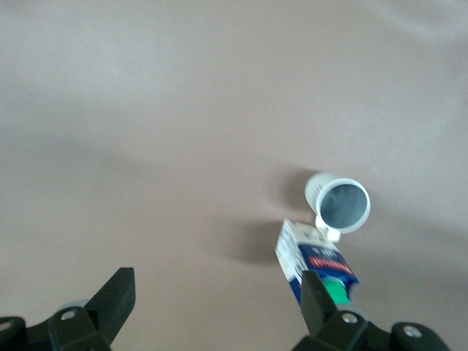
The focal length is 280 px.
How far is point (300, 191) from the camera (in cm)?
53.0
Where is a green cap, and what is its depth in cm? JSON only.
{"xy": [335, 287], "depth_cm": 36.0}
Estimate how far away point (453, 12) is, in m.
0.469
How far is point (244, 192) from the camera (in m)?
0.531
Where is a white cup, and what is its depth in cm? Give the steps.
Position in the image: (338, 200)
Edges: (319, 173), (354, 229)
Size in the image = sqrt((354 - 319)^2 + (229 - 173)^2) = 66 px
Actual size: about 11.3 cm
Depth = focal length * actual size / size in the image = 280 * 11.3 / 66 = 47.9 cm
